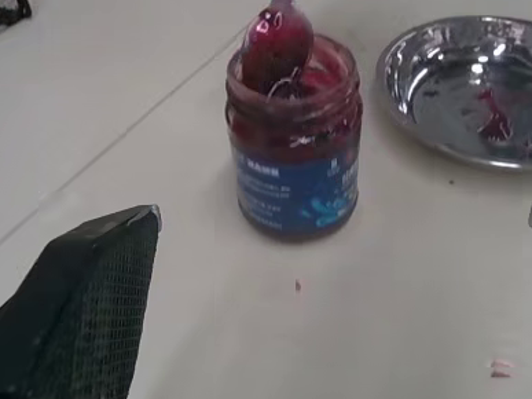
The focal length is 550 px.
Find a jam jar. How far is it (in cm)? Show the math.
Pixel: (294, 141)
Edge pixels: (233, 148), (361, 130)
Span in pixels = sqrt((361 - 233)^2 + (148 - 130)^2) = 129 px
True span: about 5.4 cm
Distance from the camera = focal length * true span / span in pixels = 550 * 5.4 / 129 = 23.0 cm
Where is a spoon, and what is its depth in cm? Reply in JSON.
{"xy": [279, 39], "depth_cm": 20.3}
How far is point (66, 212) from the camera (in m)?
0.271
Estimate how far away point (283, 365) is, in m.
0.209
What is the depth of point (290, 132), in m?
0.215
